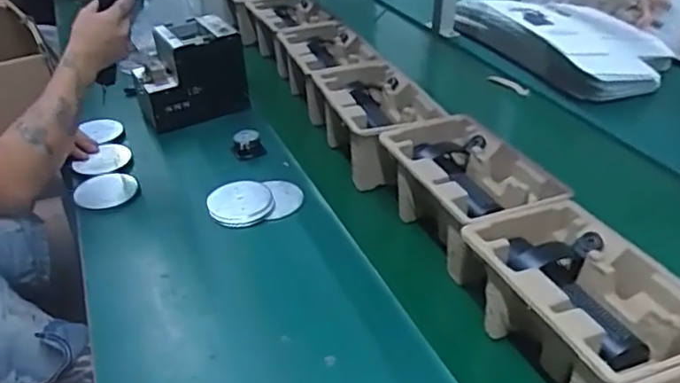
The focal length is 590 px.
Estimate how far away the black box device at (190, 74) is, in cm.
109.8
